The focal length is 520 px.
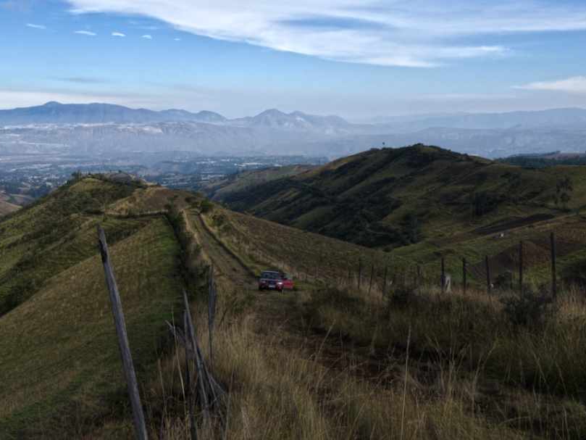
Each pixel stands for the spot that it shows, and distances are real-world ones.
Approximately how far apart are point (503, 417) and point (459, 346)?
292 cm

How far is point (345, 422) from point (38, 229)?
256 feet

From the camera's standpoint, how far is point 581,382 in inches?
246

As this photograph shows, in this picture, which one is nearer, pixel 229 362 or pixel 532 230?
pixel 229 362

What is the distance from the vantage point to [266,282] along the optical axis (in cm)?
2660

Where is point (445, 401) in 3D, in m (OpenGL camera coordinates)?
(1.40, -1.67, -4.87)

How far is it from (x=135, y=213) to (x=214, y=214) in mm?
9707

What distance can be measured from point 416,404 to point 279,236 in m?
63.2

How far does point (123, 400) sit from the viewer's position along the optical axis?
7.06 metres

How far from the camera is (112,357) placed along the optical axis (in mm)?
12126

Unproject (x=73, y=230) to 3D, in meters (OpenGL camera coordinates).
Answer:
(-24.19, -1.13, -55.99)

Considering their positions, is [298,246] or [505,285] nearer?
[505,285]

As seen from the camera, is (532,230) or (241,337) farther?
(532,230)

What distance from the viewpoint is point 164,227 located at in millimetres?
46814

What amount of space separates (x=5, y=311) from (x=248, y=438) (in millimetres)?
36770

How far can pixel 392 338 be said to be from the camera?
9.69m

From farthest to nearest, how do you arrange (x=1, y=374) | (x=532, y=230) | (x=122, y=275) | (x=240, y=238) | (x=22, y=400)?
(x=532, y=230) → (x=240, y=238) → (x=122, y=275) → (x=1, y=374) → (x=22, y=400)

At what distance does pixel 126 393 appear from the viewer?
7313mm

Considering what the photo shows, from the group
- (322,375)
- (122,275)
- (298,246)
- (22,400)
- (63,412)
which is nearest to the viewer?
(322,375)

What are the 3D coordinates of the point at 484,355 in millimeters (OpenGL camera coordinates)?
(2756, -1954, -7662)

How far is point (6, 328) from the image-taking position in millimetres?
25678

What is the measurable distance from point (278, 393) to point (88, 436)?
236 centimetres

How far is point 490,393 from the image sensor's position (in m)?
6.34
